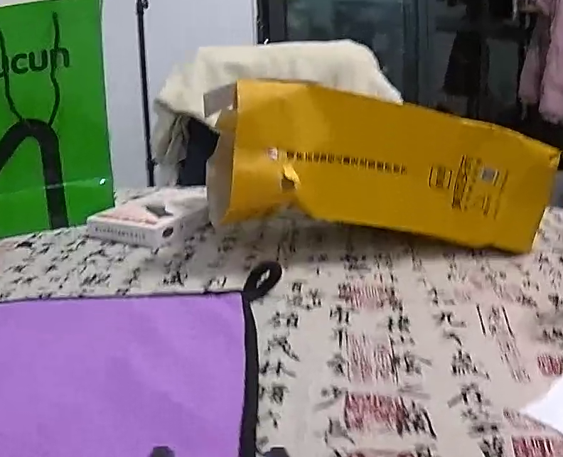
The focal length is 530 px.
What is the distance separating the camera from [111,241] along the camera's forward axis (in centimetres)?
53.0

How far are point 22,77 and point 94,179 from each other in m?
0.15

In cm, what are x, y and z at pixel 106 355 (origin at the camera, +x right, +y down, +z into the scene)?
(-10.4, 7.5, 29.8)

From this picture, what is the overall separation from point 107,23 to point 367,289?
169.1 cm

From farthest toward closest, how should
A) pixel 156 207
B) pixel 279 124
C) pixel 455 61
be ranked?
pixel 455 61 → pixel 156 207 → pixel 279 124

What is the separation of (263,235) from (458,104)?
298.4cm

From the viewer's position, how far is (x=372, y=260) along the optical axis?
1.541 ft

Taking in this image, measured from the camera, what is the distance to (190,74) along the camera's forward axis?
1.40 metres

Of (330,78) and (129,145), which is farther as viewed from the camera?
(129,145)

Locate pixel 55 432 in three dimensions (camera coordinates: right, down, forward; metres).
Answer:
(-0.110, 0.097, 0.226)

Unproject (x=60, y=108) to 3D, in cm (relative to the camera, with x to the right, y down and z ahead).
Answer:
(-24.2, -14.4, 55.1)

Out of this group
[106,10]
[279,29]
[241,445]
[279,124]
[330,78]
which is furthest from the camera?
[279,29]

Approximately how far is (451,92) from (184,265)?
307.5 centimetres

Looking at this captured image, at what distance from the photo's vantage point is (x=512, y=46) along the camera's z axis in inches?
117.66

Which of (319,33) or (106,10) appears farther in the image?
(319,33)

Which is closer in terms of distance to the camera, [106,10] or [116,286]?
[116,286]

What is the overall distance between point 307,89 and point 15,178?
354 mm

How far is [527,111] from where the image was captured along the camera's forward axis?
307.8 cm

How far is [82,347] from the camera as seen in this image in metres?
0.31

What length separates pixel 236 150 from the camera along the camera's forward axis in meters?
0.41

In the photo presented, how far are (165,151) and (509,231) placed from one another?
3.804 feet

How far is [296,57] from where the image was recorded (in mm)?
1399

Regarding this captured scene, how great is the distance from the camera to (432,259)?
1.568ft
